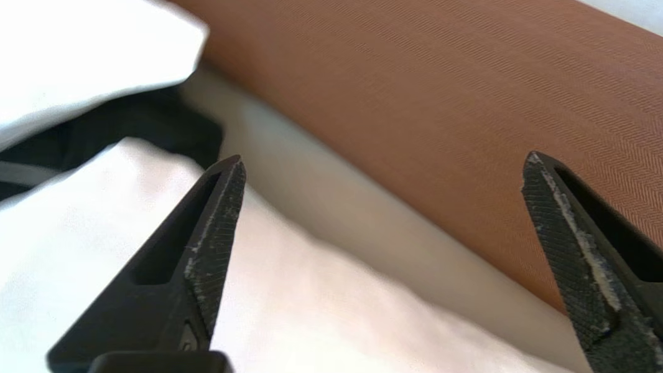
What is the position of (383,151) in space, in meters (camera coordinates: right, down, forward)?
(0.072, -0.049, 0.546)

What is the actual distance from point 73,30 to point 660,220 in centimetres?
61.6

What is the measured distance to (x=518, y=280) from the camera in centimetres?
49.9

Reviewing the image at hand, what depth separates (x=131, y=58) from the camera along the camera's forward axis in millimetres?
458

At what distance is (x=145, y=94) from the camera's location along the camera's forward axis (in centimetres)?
53.2

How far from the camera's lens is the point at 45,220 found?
0.267 meters

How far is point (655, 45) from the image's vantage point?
318mm

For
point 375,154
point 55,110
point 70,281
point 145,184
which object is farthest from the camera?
point 375,154

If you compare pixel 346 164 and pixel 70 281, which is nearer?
pixel 70 281

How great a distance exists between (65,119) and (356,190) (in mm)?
373

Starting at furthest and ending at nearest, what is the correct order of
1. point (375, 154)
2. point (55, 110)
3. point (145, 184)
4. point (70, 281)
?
point (375, 154) → point (55, 110) → point (145, 184) → point (70, 281)

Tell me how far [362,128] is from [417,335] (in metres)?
0.324

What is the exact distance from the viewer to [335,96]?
55.6cm

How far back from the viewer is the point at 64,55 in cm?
42.2

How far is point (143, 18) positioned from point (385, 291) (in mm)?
395

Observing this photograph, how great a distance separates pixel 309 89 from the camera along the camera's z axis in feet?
1.901

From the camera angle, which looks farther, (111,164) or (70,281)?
(111,164)

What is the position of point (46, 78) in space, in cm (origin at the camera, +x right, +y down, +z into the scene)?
(-28.5, -10.9, 41.6)

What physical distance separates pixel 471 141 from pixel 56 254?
39.7cm

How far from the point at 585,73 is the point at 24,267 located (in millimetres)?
457

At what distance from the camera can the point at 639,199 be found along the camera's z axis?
1.206 feet

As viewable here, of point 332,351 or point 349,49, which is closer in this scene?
point 332,351

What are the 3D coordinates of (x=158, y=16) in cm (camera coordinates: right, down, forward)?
(-19.6, -19.3, 46.3)
